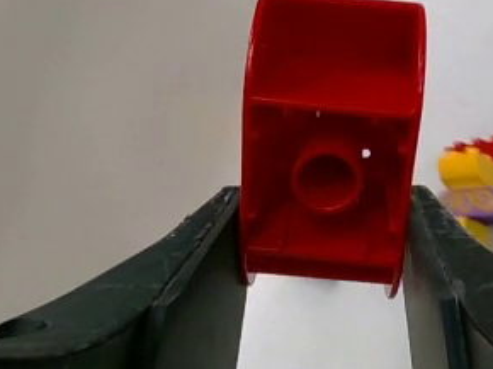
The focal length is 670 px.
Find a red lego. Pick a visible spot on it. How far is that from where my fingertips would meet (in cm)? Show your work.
Where the fingertips would meet: pixel (322, 199), depth: about 14.9 cm
Red lego: pixel (334, 67), depth: about 13.0 cm
Forward = object depth - fingertip depth = 13.0 - 14.9 = -1.9 cm
Right of the fingertips: about 0.3 cm
Down from the fingertips: about -2.8 cm
Total distance = sqrt(forward^2 + right^2 + down^2) = sqrt((-1.9)^2 + 0.3^2 + (-2.8)^2) = 3.4 cm
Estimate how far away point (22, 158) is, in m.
0.533
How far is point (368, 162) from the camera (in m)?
0.132
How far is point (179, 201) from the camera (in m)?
0.630
